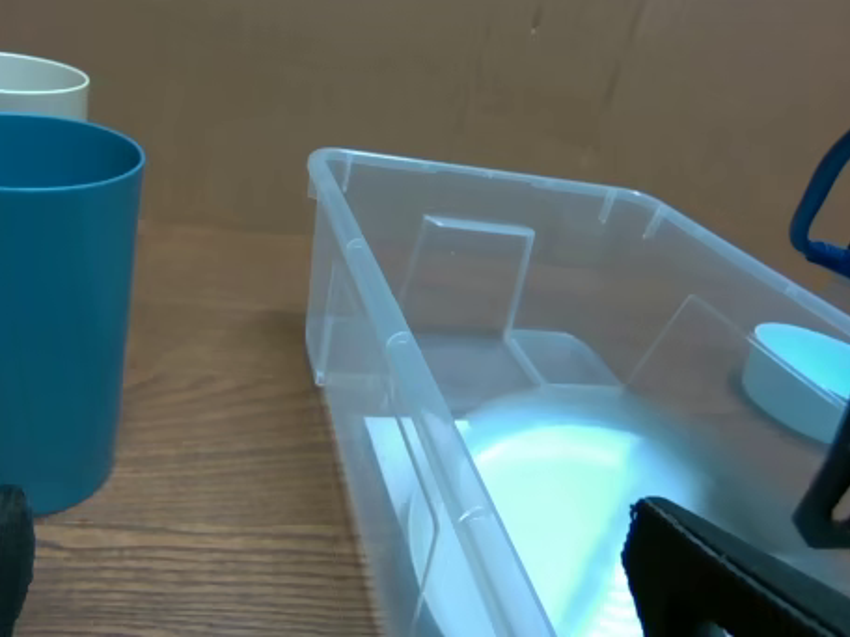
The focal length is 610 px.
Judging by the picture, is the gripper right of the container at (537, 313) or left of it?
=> Left
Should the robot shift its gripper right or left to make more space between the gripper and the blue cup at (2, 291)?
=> Right
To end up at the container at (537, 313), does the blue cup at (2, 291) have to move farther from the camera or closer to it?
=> Farther
